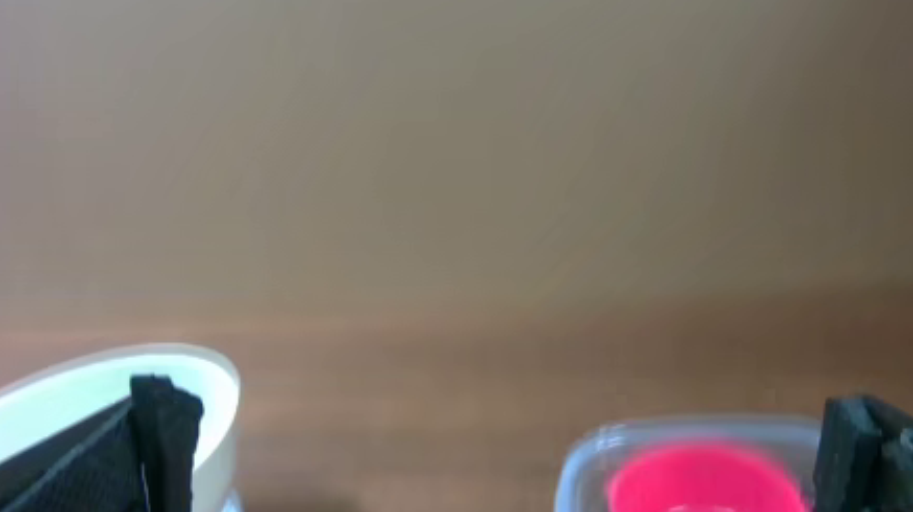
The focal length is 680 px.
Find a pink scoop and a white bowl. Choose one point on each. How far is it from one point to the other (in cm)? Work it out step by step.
Pink scoop: pixel (705, 498), depth ≈ 34.9 cm
White bowl: pixel (17, 416), depth ≈ 39.8 cm
Gap across the image ≈ 39.4 cm
Depth gap = 39.8 - 34.9 = 4.9 cm
Straight-line distance = sqrt(gap across the image^2 + depth gap^2) = sqrt(39.4^2 + 4.9^2) = 39.7 cm
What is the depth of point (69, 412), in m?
0.415
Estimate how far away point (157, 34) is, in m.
0.611
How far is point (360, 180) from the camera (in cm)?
64.5
